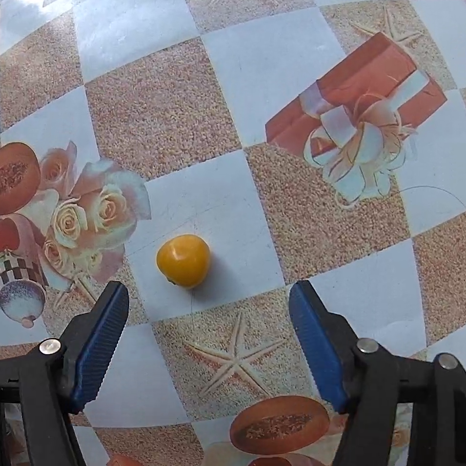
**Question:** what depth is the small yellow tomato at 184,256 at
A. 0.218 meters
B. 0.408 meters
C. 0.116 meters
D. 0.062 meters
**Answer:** C

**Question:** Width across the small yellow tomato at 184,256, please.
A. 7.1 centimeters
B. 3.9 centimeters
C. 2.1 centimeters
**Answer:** C

